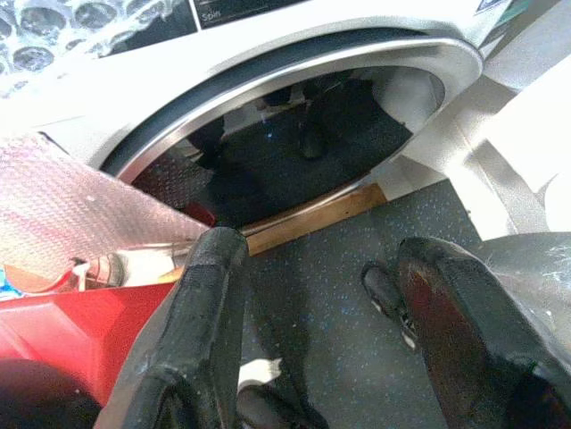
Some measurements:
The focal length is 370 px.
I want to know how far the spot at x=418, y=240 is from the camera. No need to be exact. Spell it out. Nine centimetres
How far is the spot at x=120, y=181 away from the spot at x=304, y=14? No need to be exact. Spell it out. Eighteen centimetres
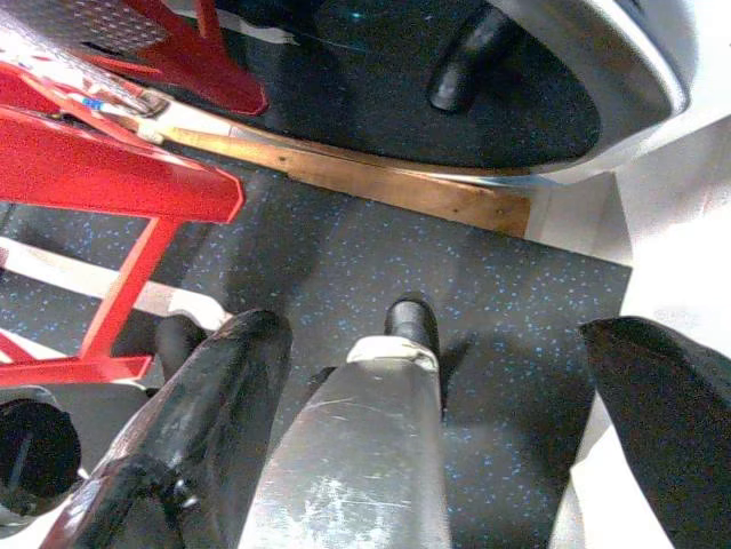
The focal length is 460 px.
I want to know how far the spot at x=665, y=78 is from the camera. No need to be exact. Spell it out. Seventeen centimetres
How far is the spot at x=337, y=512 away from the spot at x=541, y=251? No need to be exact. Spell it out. Fifty-three centimetres
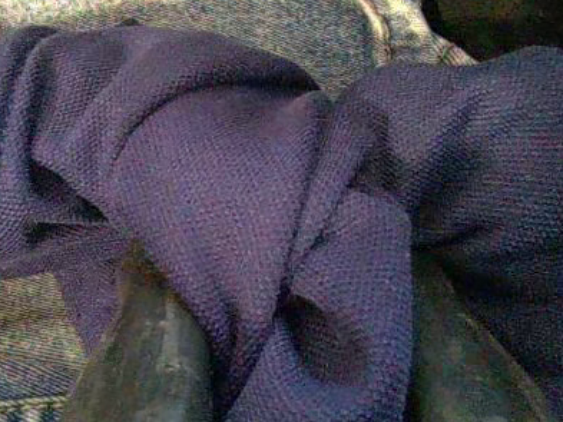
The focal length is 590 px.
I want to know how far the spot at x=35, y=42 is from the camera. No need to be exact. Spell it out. Nine centimetres
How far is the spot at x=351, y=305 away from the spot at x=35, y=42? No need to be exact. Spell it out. Six centimetres
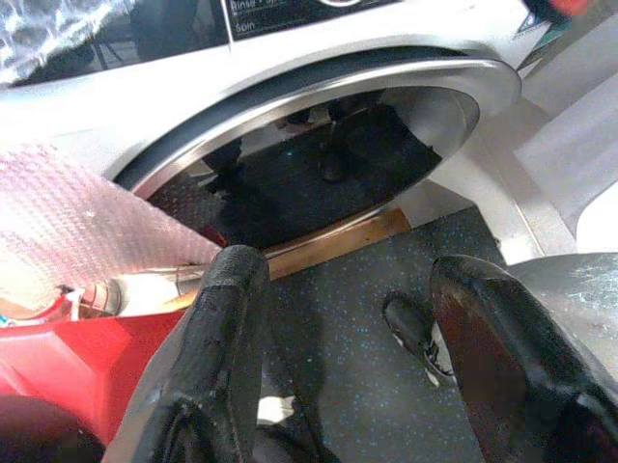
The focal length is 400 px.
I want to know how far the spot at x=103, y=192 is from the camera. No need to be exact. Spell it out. Twenty-six centimetres
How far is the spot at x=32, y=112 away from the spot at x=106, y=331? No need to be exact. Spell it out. Sixteen centimetres
